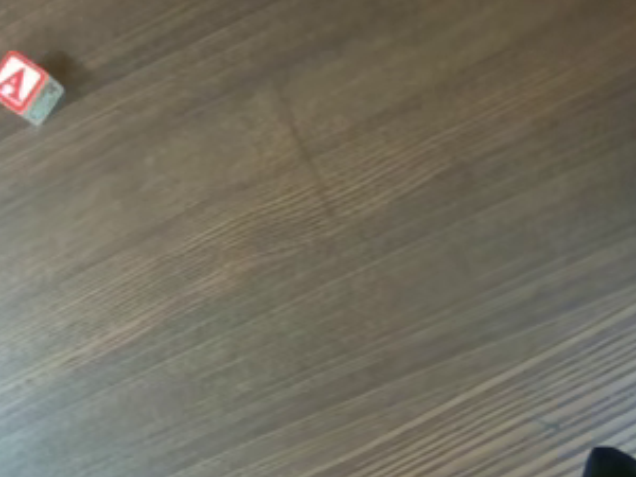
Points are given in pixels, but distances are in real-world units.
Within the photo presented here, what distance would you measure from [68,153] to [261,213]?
0.13 meters

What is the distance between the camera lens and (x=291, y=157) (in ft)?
1.40

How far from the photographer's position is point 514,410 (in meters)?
0.42

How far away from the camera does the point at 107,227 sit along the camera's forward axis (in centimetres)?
42.0

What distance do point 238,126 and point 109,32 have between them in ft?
0.35

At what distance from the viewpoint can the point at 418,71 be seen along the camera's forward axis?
0.43m

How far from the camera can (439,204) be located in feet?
1.40

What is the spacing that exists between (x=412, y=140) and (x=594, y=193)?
112 mm

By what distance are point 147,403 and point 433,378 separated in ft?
0.56

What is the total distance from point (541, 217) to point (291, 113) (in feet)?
0.54

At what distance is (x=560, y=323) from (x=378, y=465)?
0.14 metres

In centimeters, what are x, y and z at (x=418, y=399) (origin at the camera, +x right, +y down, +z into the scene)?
(5.8, 9.5, 41.5)

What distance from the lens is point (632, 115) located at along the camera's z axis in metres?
0.43

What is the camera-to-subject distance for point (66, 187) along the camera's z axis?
42.2cm

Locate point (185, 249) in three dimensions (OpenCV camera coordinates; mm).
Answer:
(-82, 6, 420)

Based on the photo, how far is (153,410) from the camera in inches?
16.18

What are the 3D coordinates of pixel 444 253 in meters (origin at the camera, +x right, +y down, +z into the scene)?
(0.074, 0.009, 0.424)

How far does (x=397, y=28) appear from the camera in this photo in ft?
1.43
